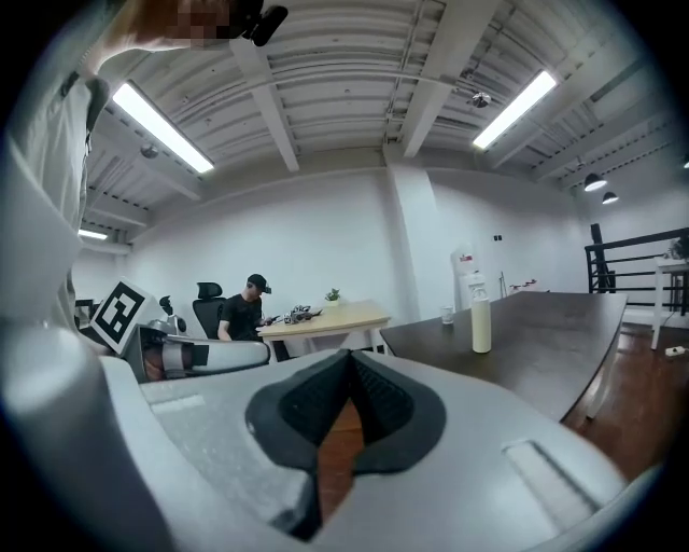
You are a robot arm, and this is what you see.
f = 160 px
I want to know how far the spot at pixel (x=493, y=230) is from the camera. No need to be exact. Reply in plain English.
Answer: Around 2.1 metres.
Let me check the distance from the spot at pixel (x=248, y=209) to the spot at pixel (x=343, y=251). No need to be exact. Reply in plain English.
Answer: I'd say 1.5 metres.
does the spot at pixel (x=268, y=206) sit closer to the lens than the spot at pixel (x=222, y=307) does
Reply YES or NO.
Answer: NO
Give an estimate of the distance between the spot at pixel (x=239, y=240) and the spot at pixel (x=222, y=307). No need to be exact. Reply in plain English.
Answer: About 1.0 metres.
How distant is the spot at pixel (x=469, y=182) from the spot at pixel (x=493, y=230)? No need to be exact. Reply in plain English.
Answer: 0.9 metres
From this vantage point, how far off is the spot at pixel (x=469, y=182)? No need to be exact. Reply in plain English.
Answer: That's 2.2 metres.
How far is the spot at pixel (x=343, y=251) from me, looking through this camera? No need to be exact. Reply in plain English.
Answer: About 2.1 metres.
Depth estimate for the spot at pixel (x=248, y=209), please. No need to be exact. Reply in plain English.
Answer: About 2.0 metres from the camera.
